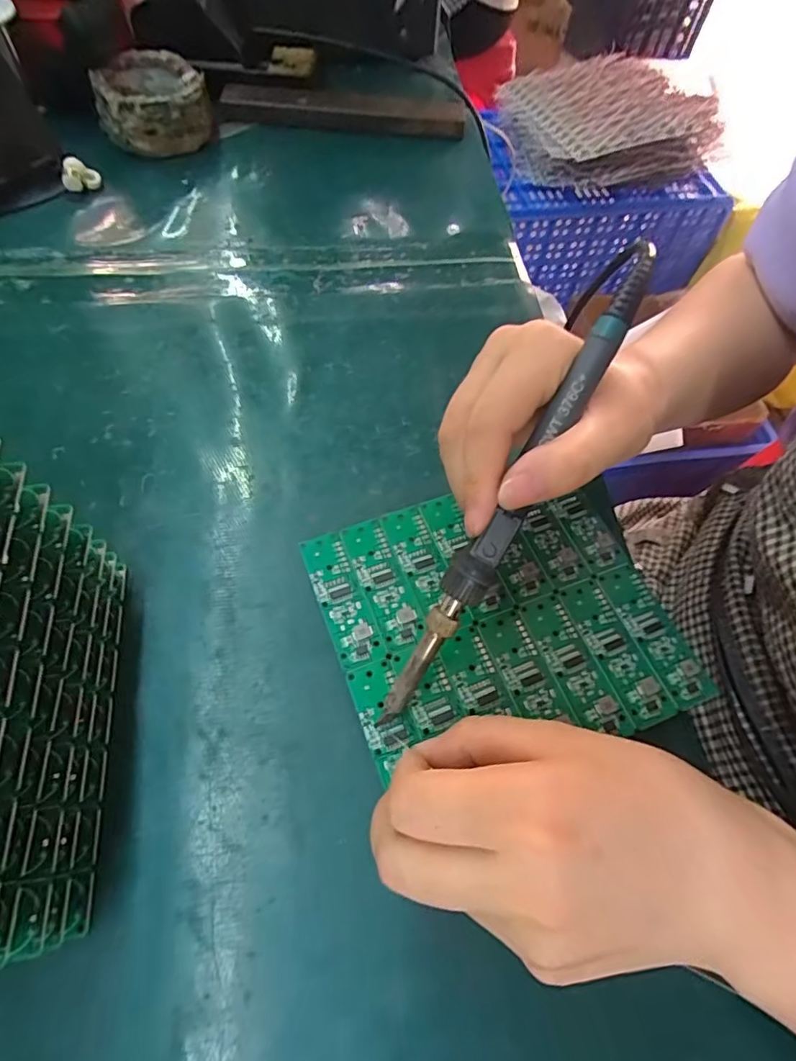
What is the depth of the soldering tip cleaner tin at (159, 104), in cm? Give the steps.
Edge pixels: (95, 105), (212, 105)
True size across the line of sight: about 9.7 cm
Apparent size = 212 - 95 = 117 px
Focal length: about 540 px
Depth = focal length * true size / apparent size = 540 * 9.7 / 117 = 44.8 cm
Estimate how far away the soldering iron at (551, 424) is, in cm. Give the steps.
Edge pixels: (638, 241), (401, 712)
True size across the line of sight: about 20.4 cm
Apparent size = sqrt((638 - 401)^2 + (712 - 241)^2) = 527 px
Depth = focal length * true size / apparent size = 540 * 20.4 / 527 = 20.9 cm
